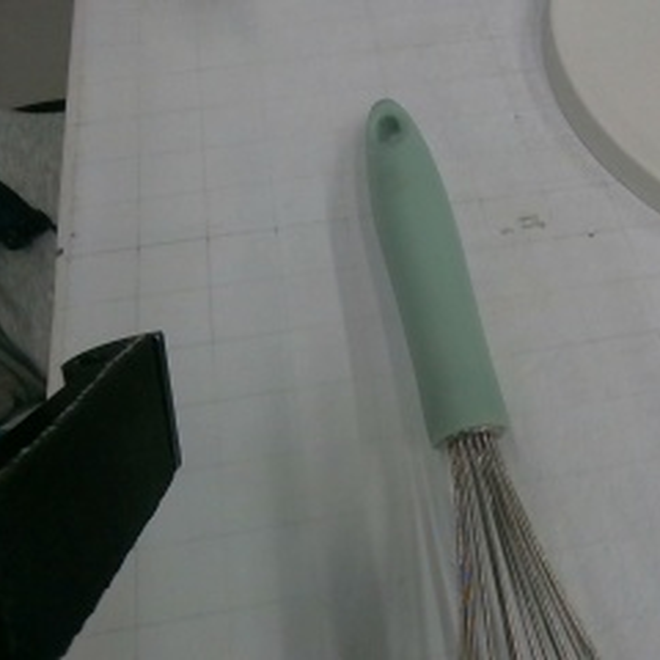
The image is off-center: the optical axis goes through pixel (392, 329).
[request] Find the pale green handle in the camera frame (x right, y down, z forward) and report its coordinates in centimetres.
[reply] (1.7, 1.6, 15.4)
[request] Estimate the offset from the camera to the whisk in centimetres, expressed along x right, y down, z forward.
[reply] (3.3, 7.8, 15.6)
